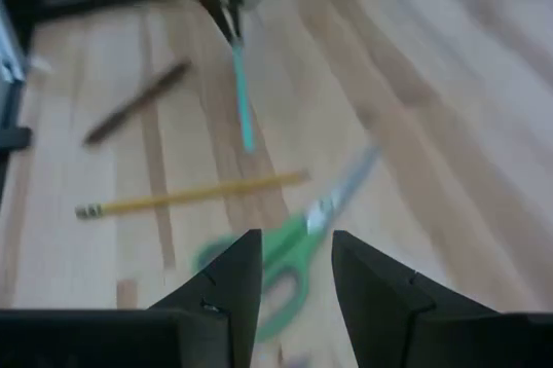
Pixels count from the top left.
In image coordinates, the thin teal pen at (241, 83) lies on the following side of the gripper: left.
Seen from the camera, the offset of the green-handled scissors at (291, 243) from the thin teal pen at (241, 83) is 4.3 cm to the right, 14.4 cm down and 10.1 cm back.
